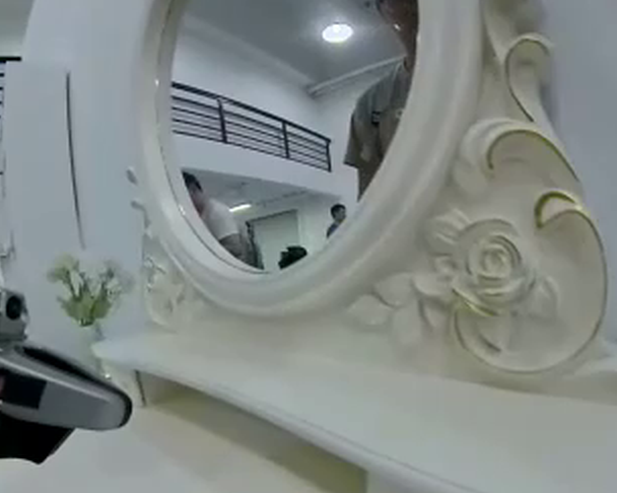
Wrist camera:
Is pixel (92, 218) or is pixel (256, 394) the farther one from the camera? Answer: pixel (92, 218)
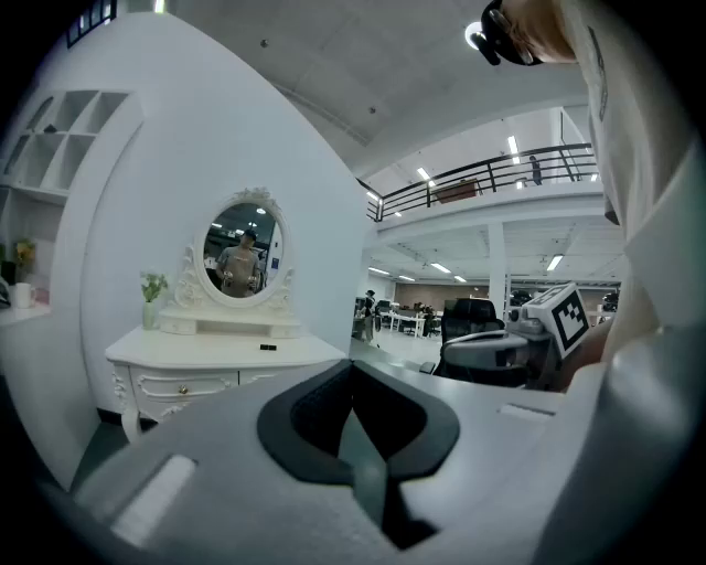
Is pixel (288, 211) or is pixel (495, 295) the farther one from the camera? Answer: pixel (495, 295)
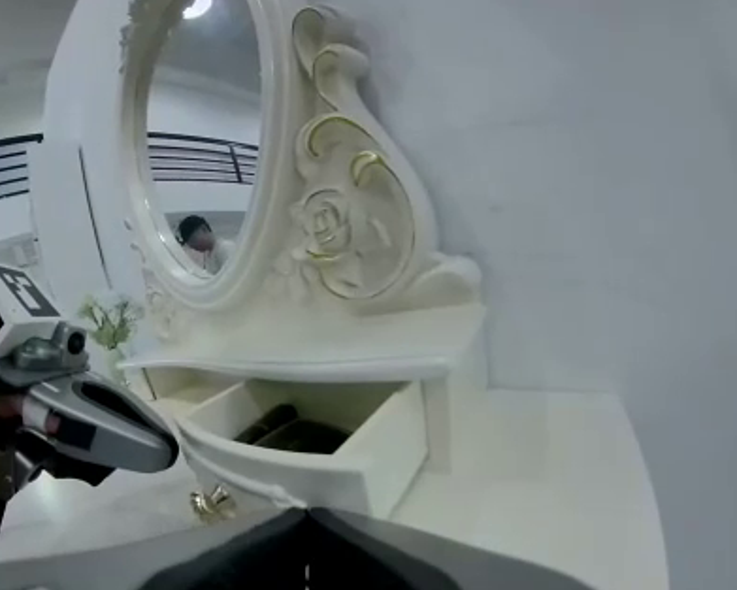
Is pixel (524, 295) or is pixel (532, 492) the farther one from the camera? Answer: pixel (524, 295)
